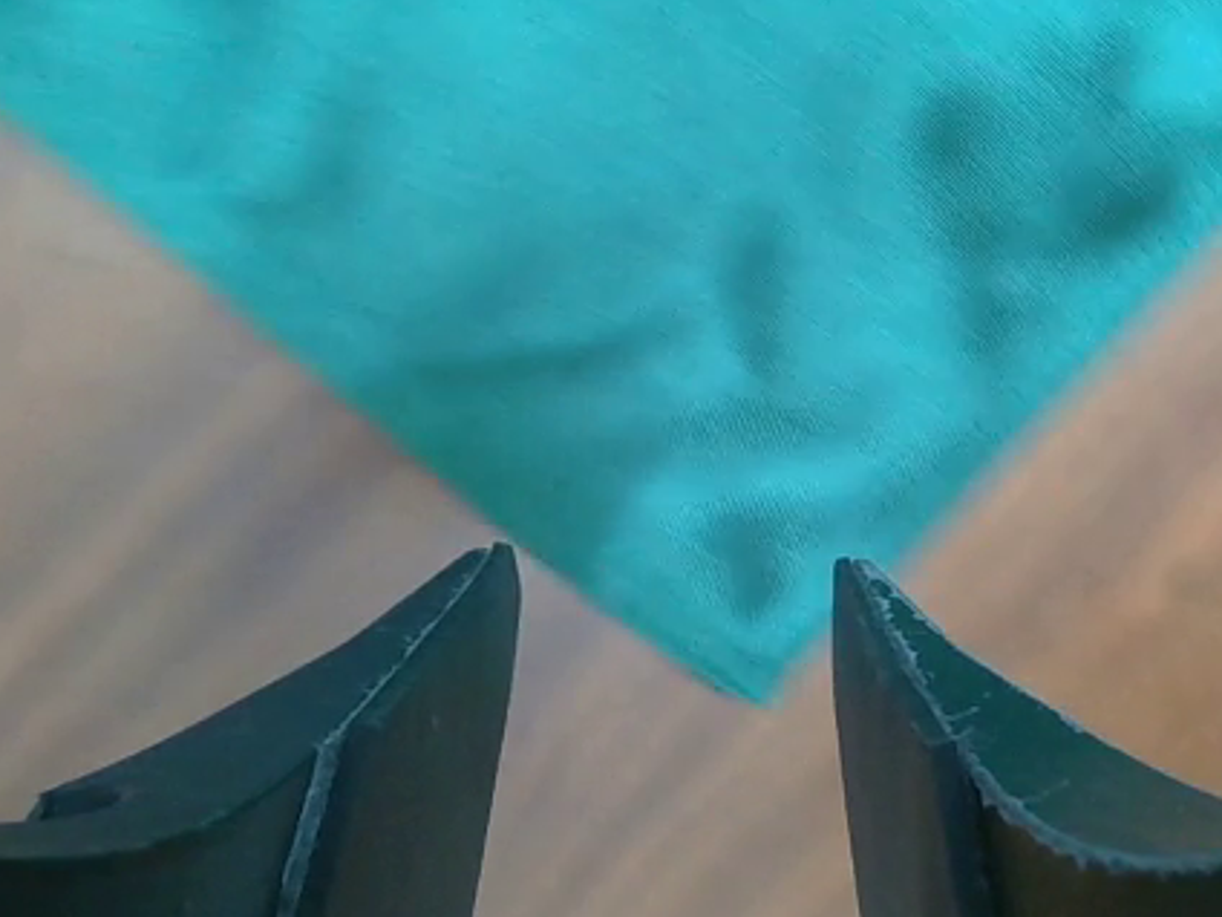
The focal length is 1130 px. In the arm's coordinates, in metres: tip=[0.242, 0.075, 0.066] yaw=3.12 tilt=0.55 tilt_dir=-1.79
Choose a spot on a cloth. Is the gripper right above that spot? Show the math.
Cloth: at (698, 96)
Spot straight below the gripper: (645, 441)
Error right in the image: about 0.010 m
Error up in the image: about 0.060 m
Image right, in the arm's axes = (cos(yaw), sin(yaw)) = (cos(3.12), sin(3.12)) = (-1.000, 0.022)
Image up, in the arm's axes = (-sin(yaw), cos(yaw)) = (-0.022, -1.000)
Move = error right * image right + error up * image up = 0.010 * (-1.000, 0.022) + 0.060 * (-0.022, -1.000) = (-0.011, -0.060) m
New position = tip + move = (0.242, 0.075) + (-0.011, -0.060) = (0.231, 0.015) m
Length of the move = sqrt((-0.011)^2 + (-0.060)^2) = 0.061 m
Lined up (within 0.02 m)? 0.061 >= 0.02, so no
